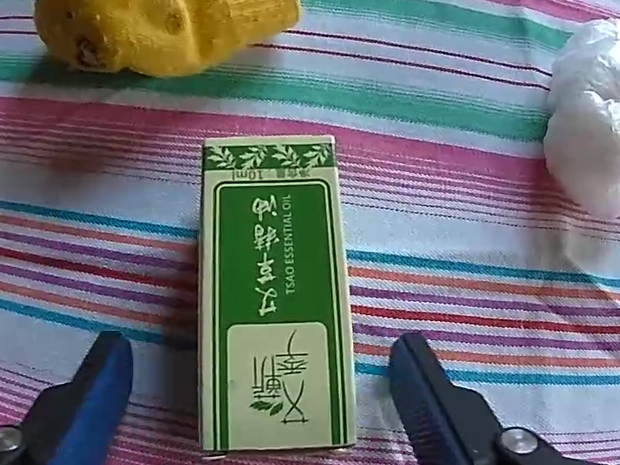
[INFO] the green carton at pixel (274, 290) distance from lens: 4.0 inches
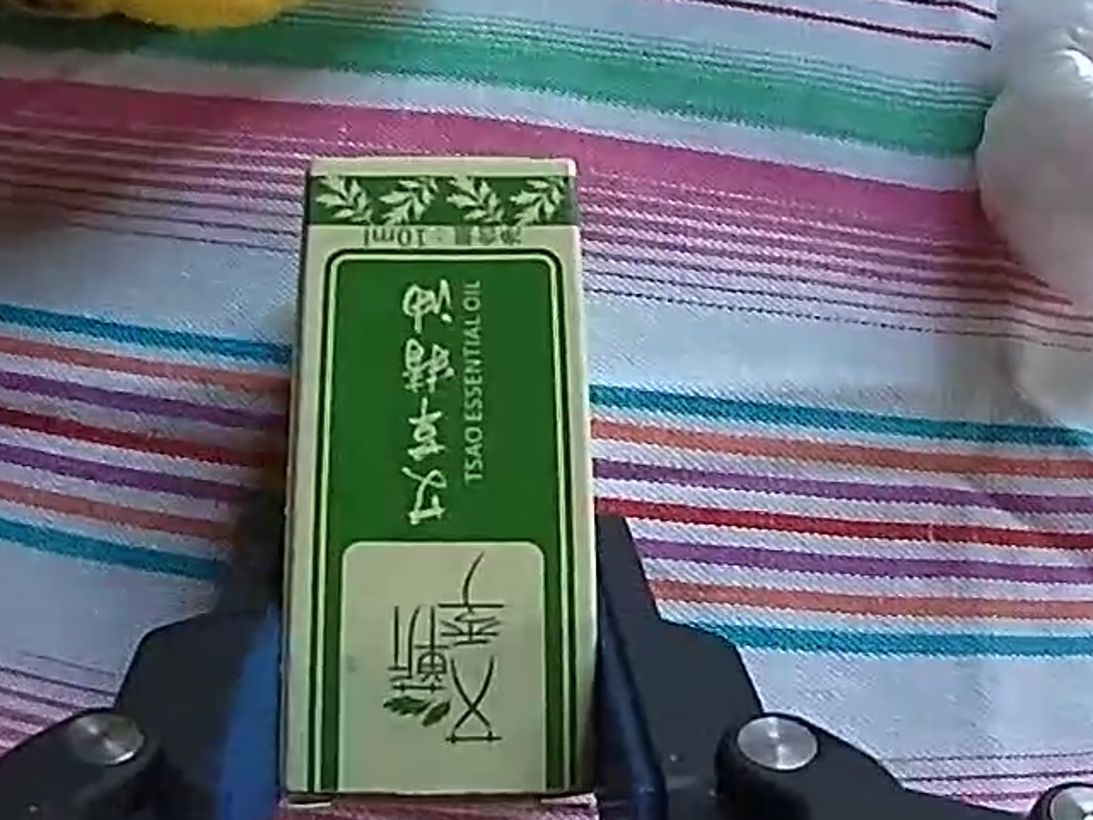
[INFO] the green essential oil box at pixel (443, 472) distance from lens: 4.1 inches
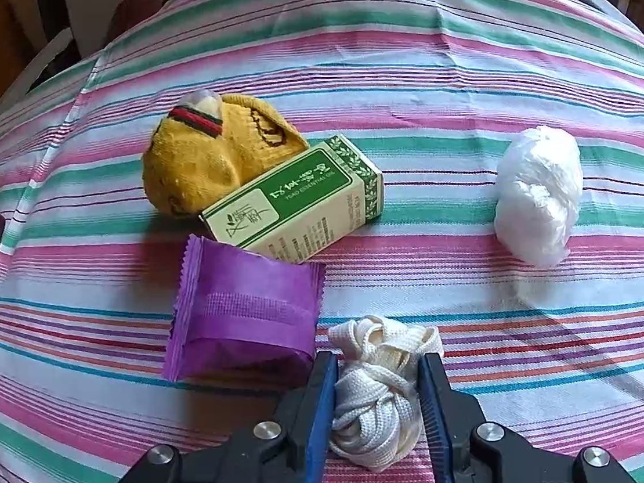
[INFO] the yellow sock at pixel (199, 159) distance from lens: 5.2 inches
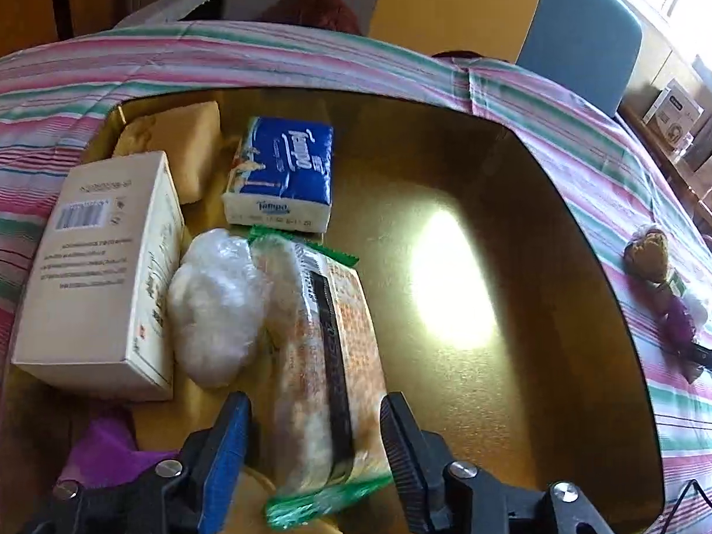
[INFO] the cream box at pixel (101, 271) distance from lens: 4.4 inches
